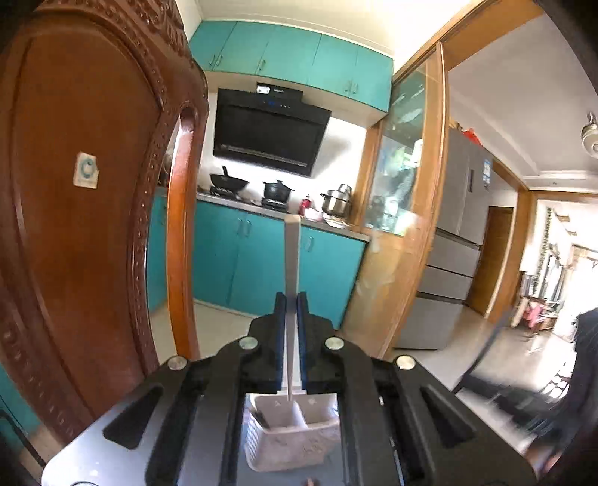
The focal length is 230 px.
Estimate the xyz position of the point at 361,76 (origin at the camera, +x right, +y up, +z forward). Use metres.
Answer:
(0.576, 1.301, 1.406)

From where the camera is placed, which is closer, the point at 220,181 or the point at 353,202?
the point at 220,181

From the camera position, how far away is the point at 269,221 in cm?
148.1

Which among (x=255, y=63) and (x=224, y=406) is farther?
(x=255, y=63)

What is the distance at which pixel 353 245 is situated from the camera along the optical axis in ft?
5.004

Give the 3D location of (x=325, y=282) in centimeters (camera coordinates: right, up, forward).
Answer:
(25.3, -28.0, 155.8)

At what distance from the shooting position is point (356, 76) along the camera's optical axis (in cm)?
140.7

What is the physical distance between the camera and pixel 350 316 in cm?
150.4

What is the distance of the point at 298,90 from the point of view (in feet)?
5.018

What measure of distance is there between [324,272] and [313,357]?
1496 mm

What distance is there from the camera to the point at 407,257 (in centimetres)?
102.1

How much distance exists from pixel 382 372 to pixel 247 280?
1516mm

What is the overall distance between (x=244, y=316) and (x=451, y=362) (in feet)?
5.774

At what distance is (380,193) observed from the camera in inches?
60.28

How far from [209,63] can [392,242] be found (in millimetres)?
1873

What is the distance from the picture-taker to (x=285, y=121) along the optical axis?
1.588 meters

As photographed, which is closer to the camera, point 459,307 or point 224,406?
point 224,406

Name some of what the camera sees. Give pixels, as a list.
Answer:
- white utensil caddy [292, 441]
- carved wooden chair [86, 187]
